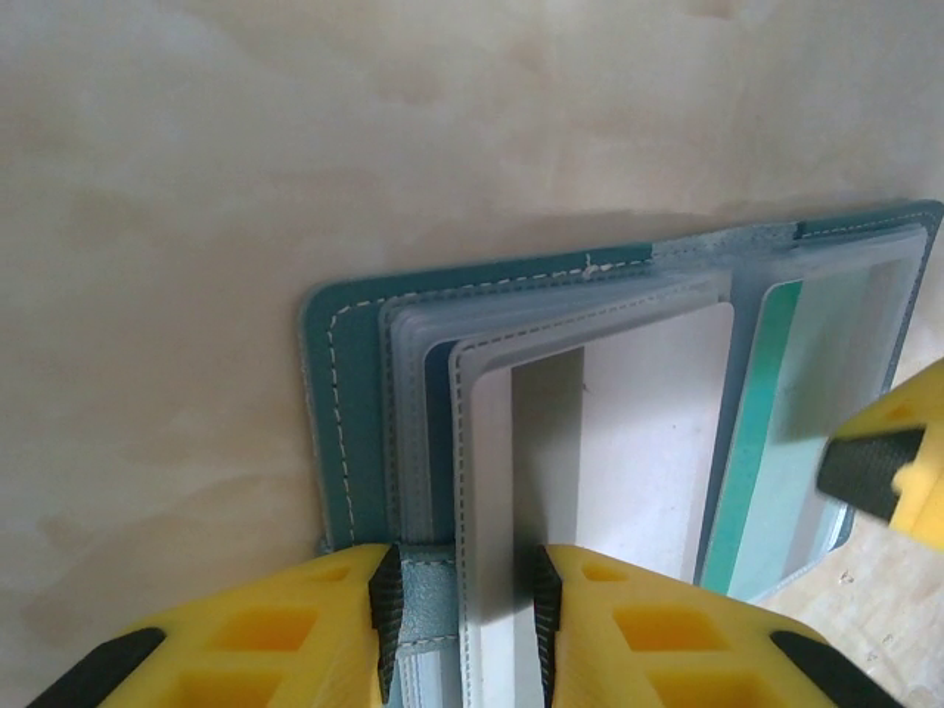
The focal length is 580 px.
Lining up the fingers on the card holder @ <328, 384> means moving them 1.9 centimeters left and 3.3 centimeters up.
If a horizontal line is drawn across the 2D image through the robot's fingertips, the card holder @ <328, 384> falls above it.
